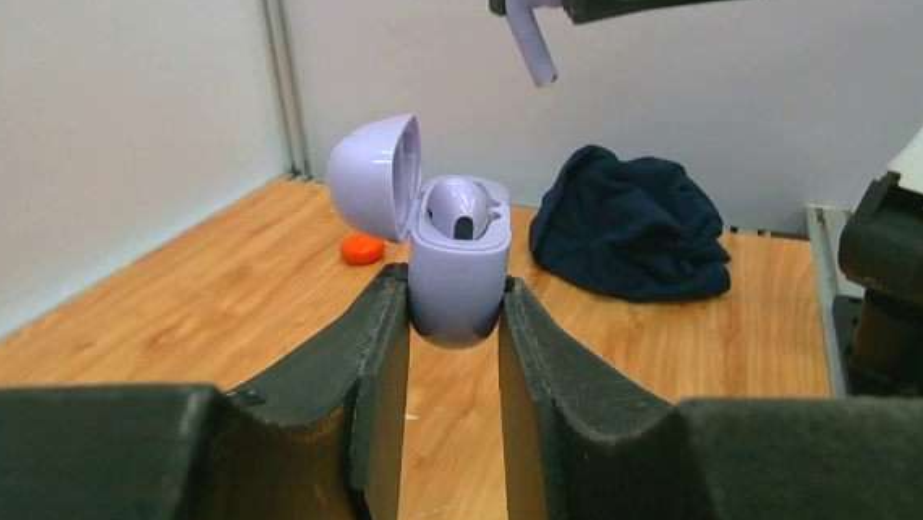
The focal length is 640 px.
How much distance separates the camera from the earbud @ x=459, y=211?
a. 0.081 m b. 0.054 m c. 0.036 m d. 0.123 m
d. 0.123 m

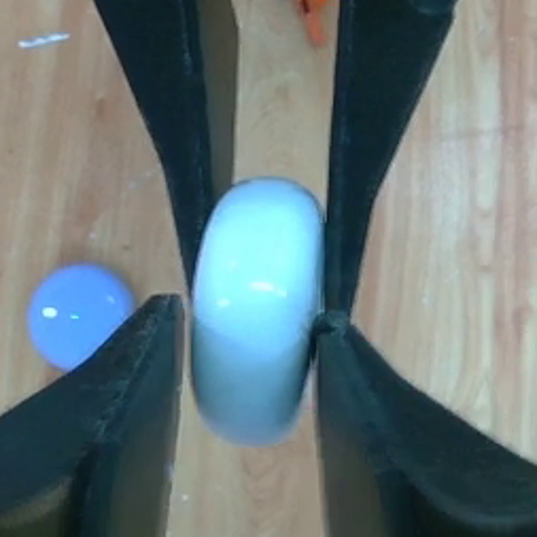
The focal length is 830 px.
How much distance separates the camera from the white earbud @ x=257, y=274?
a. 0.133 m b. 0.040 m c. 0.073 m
a. 0.133 m

